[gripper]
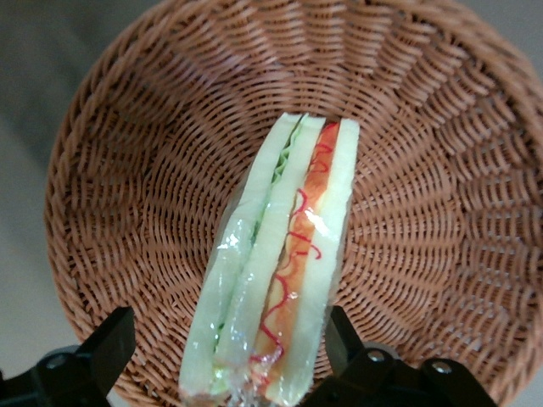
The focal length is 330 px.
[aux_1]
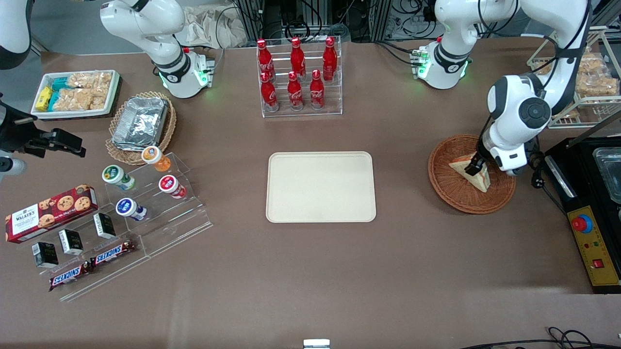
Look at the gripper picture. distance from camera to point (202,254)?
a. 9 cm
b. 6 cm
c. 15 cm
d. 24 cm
d
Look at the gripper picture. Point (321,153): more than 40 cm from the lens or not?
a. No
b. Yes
a
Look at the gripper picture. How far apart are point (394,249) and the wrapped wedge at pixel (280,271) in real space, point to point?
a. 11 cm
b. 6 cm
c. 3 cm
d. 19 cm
a
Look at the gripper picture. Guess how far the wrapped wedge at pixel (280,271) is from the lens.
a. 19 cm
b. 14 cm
b
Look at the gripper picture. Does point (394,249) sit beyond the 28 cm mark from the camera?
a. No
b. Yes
a
